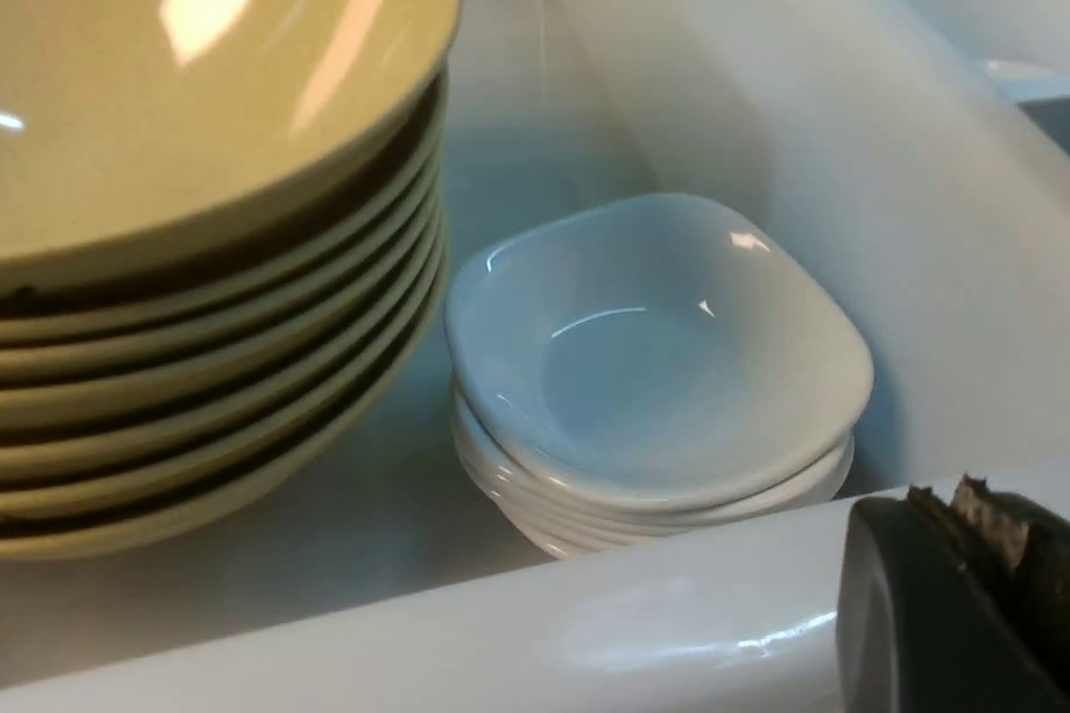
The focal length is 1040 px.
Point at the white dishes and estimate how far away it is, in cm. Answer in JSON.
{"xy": [662, 354], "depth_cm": 36.0}
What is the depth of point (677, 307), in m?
0.372
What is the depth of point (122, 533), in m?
0.259
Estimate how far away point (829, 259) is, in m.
0.374
